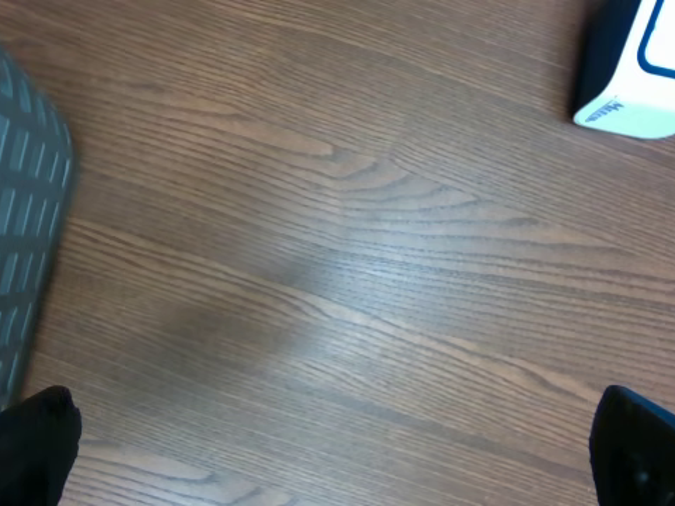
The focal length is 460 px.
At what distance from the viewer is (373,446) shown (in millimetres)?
379

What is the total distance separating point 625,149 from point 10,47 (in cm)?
52.5

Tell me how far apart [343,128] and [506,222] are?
0.527ft

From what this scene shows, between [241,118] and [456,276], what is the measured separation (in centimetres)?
22.2

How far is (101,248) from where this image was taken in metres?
0.353

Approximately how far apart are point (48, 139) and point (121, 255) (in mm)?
111

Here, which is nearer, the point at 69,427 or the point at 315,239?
the point at 69,427

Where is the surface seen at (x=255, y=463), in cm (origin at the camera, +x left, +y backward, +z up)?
(6.7, -36.5, -17.1)

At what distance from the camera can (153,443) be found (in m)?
0.355

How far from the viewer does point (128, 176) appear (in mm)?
358

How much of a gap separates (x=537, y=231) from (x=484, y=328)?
0.096 metres

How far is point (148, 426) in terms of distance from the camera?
0.355m

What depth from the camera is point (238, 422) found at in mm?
364

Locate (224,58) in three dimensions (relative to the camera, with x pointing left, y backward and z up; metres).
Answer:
(0.094, -0.371, 0.161)

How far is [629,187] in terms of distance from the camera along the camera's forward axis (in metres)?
0.416

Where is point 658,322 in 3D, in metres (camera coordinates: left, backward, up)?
(-0.281, -0.416, -0.061)

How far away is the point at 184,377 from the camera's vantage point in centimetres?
35.9

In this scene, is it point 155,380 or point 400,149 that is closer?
point 155,380

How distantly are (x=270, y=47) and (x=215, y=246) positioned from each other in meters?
0.172

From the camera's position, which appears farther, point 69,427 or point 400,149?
point 400,149

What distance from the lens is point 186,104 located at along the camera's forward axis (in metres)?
0.366
